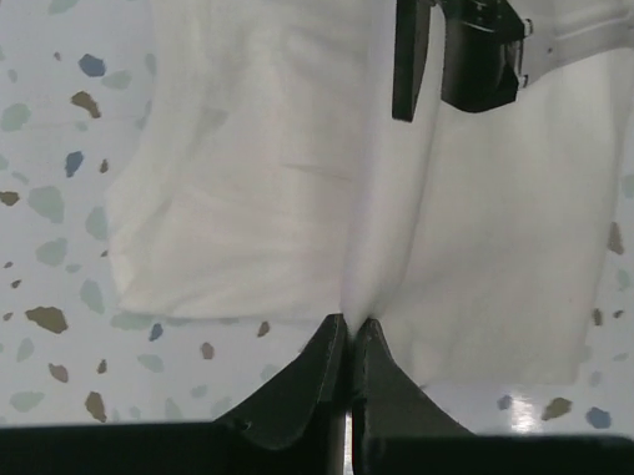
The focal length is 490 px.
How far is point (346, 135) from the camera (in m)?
0.281
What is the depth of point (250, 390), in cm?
28.4
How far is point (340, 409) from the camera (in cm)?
9.1
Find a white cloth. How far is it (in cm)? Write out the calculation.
Pixel: (273, 196)
Opposite edges: (149, 122), (614, 195)
Span in pixels = sqrt((614 - 149)**2 + (195 - 122)**2) = 471 px
Real span ~ 27.0 cm
Distance = focal length * real span / span in pixels = 490 * 27.0 / 471 = 28.1 cm
